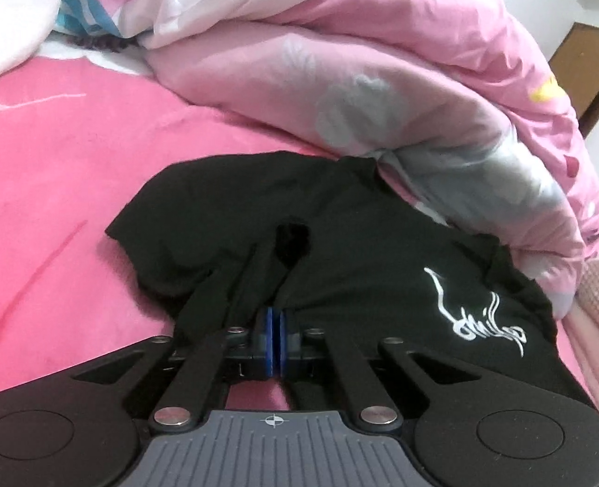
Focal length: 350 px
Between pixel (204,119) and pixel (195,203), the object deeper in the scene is pixel (204,119).
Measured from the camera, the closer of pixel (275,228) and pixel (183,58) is pixel (275,228).
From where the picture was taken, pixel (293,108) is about 315 millimetres away.
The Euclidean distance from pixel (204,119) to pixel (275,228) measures 156 millimetres.
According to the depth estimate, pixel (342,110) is 329 millimetres from the camera.
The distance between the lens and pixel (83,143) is 173 millimetres.
